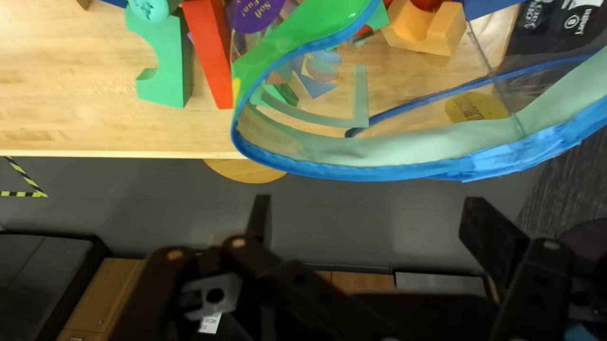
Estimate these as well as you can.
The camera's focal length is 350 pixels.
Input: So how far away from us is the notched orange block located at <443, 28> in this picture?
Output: about 33.0 centimetres
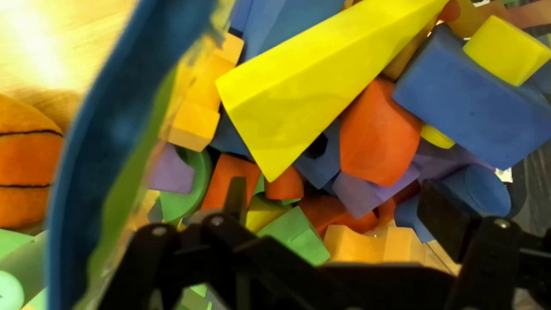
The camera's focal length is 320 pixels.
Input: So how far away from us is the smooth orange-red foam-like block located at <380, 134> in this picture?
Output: about 18.5 centimetres
